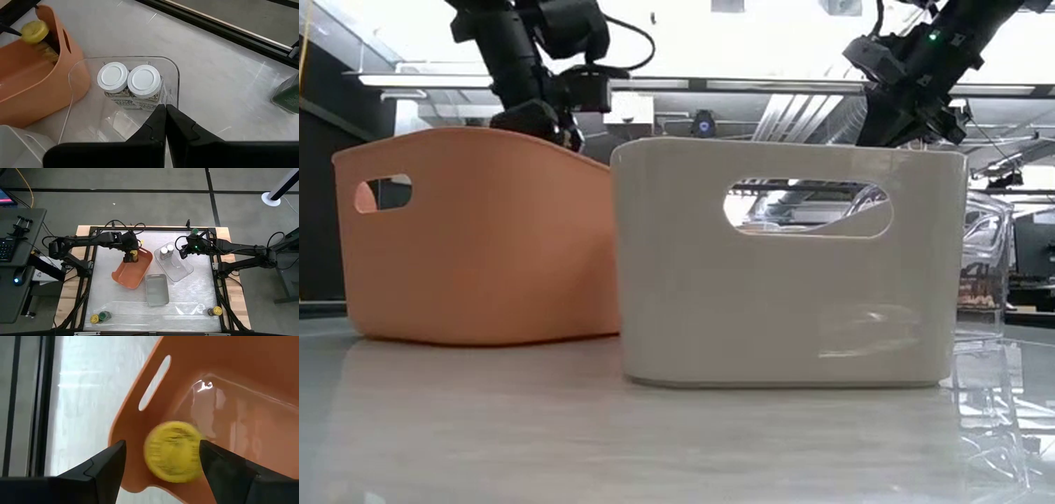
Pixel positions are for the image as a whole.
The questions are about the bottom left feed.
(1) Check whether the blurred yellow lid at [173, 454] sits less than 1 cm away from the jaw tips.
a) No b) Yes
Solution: a)
